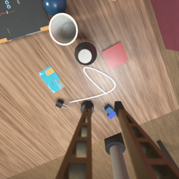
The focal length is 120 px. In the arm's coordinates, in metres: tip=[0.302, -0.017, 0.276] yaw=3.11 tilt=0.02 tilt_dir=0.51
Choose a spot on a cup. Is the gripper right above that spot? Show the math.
Cup: at (63, 29)
Where the gripper would land: (95, 59)
Gap right in the picture ~ -0.099 m
Gap up in the picture ~ 0.084 m
Picture right, in the arm's axes = (cos(yaw), sin(yaw)) = (cos(3.11), sin(3.11)) = (-1.000, 0.032)
Picture up, in the arm's axes = (-sin(yaw), cos(yaw)) = (-0.032, -1.000)
Move = gap right * picture right + gap up * picture up = -0.099 * (-1.000, 0.032) + 0.084 * (-0.032, -1.000) = (0.096, -0.087) m
Target = tip + move = (0.302, -0.017) + (0.096, -0.087) = (0.398, -0.104) m
Distance to move = sqrt(0.096**2 + (-0.087)**2) = 0.130 m
Lined up (within 0.02 m)? 0.130 >= 0.02, so no
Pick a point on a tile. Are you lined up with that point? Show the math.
Tile: at (115, 55)
Where the gripper would land: (95, 59)
Gap right in the picture ~ 0.061 m
Gap up in the picture ~ 0.013 m
Picture right, in the arm's axes = (cos(yaw), sin(yaw)) = (cos(3.11), sin(3.11)) = (-1.000, 0.032)
Picture up, in the arm's axes = (-sin(yaw), cos(yaw)) = (-0.032, -1.000)
Move = gap right * picture right + gap up * picture up = 0.061 * (-1.000, 0.032) + 0.013 * (-0.032, -1.000) = (-0.061, -0.011) m
Target = tip + move = (0.302, -0.017) + (-0.061, -0.011) = (0.241, -0.028) m
Distance to move = sqrt((-0.061)**2 + (-0.011)**2) = 0.062 m
Lined up (within 0.02 m)? 0.062 >= 0.02, so no
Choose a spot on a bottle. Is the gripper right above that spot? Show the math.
Bottle: at (85, 53)
Where the gripper would land: (95, 59)
Gap right in the picture ~ -0.027 m
Gap up in the picture ~ 0.033 m
Picture right, in the arm's axes = (cos(yaw), sin(yaw)) = (cos(3.11), sin(3.11)) = (-1.000, 0.032)
Picture up, in the arm's axes = (-sin(yaw), cos(yaw)) = (-0.032, -1.000)
Move = gap right * picture right + gap up * picture up = -0.027 * (-1.000, 0.032) + 0.033 * (-0.032, -1.000) = (0.026, -0.034) m
Target = tip + move = (0.302, -0.017) + (0.026, -0.034) = (0.328, -0.051) m
Distance to move = sqrt(0.026**2 + (-0.034)**2) = 0.043 m
Lined up (within 0.02 m)? 0.043 >= 0.02, so no
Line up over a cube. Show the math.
Cube: at (108, 109)
Where the gripper would land: (95, 59)
Gap right in the picture ~ 0.054 m
Gap up in the picture ~ -0.174 m
Picture right, in the arm's axes = (cos(yaw), sin(yaw)) = (cos(3.11), sin(3.11)) = (-1.000, 0.032)
Picture up, in the arm's axes = (-sin(yaw), cos(yaw)) = (-0.032, -1.000)
Move = gap right * picture right + gap up * picture up = 0.054 * (-1.000, 0.032) + (-0.174) * (-0.032, -1.000) = (-0.048, 0.176) m
Target = tip + move = (0.302, -0.017) + (-0.048, 0.176) = (0.254, 0.159) m
Distance to move = sqrt((-0.048)**2 + 0.176**2) = 0.182 m
Lined up to begin with (within 0.02 m)? 0.182 >= 0.02, so no
